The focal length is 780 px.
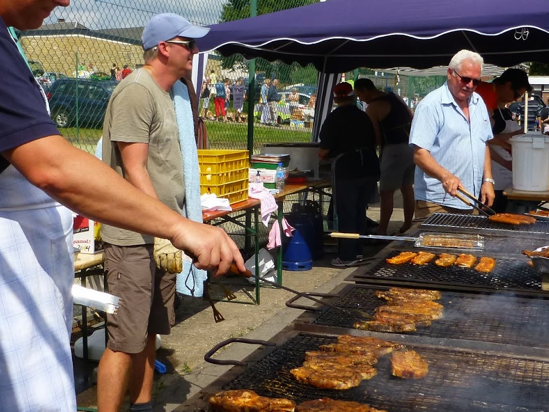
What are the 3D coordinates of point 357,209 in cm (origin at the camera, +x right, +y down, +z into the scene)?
(104, 4, 988)

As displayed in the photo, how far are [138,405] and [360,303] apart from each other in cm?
142

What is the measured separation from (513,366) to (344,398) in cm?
76

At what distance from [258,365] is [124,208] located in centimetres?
119

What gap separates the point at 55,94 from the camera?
7.24m

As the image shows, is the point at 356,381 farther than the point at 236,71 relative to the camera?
No

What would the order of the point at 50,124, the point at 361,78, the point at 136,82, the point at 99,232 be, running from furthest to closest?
the point at 361,78 → the point at 99,232 → the point at 136,82 → the point at 50,124

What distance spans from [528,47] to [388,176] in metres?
2.69

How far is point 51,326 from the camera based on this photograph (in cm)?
234

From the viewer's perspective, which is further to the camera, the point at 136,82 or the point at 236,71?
the point at 236,71

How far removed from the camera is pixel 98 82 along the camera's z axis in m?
9.70

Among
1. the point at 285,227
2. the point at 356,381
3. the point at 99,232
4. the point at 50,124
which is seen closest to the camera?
the point at 50,124

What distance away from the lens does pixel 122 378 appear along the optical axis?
4.06 meters

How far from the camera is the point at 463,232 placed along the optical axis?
541 centimetres

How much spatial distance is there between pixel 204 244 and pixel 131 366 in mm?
2303

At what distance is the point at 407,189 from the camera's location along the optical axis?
35.2 feet

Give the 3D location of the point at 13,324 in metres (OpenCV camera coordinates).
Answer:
(-0.77, 0.35, 2.25)

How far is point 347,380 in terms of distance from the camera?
2.86 m

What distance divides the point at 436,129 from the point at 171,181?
2823 millimetres

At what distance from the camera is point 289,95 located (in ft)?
97.3

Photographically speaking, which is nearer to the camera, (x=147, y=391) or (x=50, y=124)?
(x=50, y=124)

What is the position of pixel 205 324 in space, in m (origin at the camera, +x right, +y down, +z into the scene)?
(-0.63, 1.07, 6.98)

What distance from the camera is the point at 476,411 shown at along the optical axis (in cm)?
274
